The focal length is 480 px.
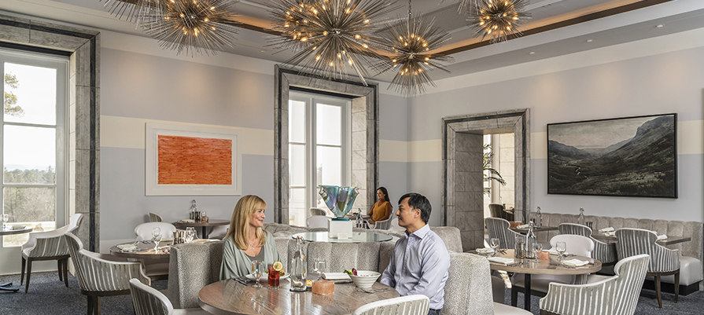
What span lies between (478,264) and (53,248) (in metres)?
5.49

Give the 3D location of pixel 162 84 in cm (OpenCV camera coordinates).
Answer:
(-288, -111, 732)

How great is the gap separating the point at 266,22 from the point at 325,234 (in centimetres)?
489

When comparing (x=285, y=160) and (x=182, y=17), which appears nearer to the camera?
(x=182, y=17)

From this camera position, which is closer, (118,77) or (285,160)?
(118,77)

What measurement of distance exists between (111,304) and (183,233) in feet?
4.41

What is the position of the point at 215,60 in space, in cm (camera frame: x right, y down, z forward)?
(-223, -158, 786)

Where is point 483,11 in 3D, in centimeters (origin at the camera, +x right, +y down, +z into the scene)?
(136, -151, 498)

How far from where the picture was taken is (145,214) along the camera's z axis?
7.07 meters

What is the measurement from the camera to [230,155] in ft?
26.2

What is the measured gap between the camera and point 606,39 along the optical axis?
711cm

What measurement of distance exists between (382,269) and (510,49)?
203 inches

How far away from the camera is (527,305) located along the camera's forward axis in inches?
168

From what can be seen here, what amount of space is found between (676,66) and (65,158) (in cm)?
910

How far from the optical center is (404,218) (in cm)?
338

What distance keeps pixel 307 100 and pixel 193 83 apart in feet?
8.70

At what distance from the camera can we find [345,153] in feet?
34.0

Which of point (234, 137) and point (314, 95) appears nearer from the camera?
point (234, 137)

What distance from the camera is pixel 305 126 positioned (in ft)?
31.9

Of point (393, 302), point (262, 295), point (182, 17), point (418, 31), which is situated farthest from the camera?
point (418, 31)

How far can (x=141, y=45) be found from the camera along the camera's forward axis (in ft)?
23.3

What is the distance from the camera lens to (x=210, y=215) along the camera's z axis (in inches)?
304

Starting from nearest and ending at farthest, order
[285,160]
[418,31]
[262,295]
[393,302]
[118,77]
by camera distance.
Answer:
[393,302] → [262,295] → [418,31] → [118,77] → [285,160]
